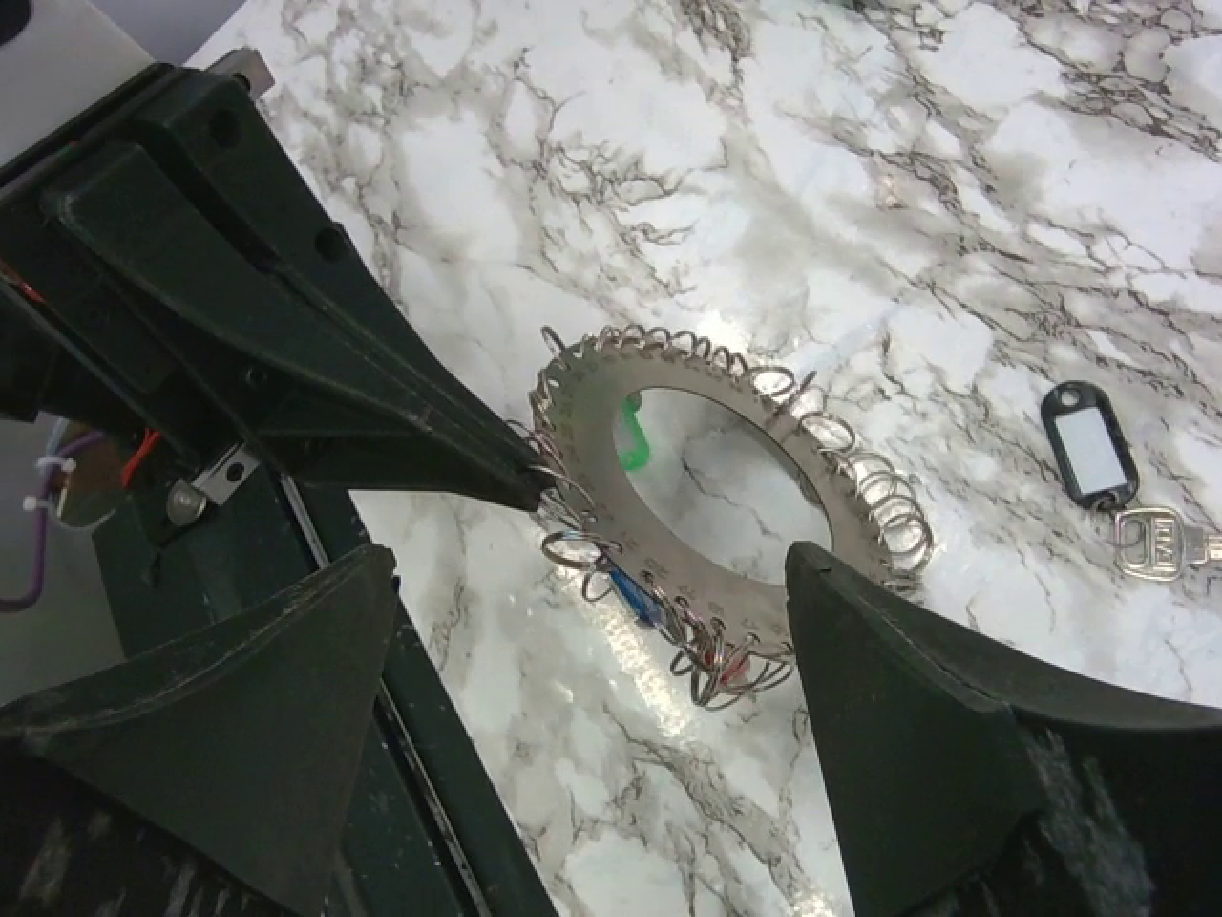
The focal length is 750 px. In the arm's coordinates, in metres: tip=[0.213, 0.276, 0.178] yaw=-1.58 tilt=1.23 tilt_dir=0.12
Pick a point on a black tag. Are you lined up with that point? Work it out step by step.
Black tag: pixel (1096, 467)
Spot straight below the gripper: (750, 640)
Error right in the picture: about 0.129 m
Error up in the picture: about 0.052 m
Picture right, in the arm's axes = (cos(yaw), sin(yaw)) = (cos(-1.58), sin(-1.58)) = (-0.009, -1.000)
Picture up, in the arm's axes = (-sin(yaw), cos(yaw)) = (1.000, -0.009)
Move = error right * picture right + error up * picture up = 0.129 * (-0.009, -1.000) + 0.052 * (1.000, -0.009) = (0.051, -0.129) m
Target = tip + move = (0.213, 0.276) + (0.051, -0.129) = (0.264, 0.147) m
Distance to move = sqrt(0.051^2 + (-0.129)^2) = 0.139 m
Lined up (within 0.02 m)? 0.139 >= 0.02, so no
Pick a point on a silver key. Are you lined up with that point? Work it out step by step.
Silver key: pixel (1159, 545)
Spot straight below the gripper: (750, 640)
Error right in the picture: about 0.143 m
Error up in the picture: about 0.024 m
Picture right, in the arm's axes = (cos(yaw), sin(yaw)) = (cos(-1.58), sin(-1.58)) = (-0.009, -1.000)
Picture up, in the arm's axes = (-sin(yaw), cos(yaw)) = (1.000, -0.009)
Move = error right * picture right + error up * picture up = 0.143 * (-0.009, -1.000) + 0.024 * (1.000, -0.009) = (0.023, -0.143) m
Target = tip + move = (0.213, 0.276) + (0.023, -0.143) = (0.236, 0.133) m
Distance to move = sqrt(0.023^2 + (-0.143)^2) = 0.145 m
Lined up (within 0.02 m)? 0.145 >= 0.02, so no
